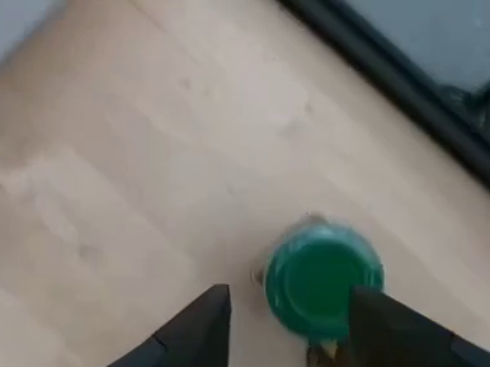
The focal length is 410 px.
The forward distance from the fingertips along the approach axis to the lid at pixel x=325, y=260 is 1.6 in.
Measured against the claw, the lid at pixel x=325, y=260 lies right.
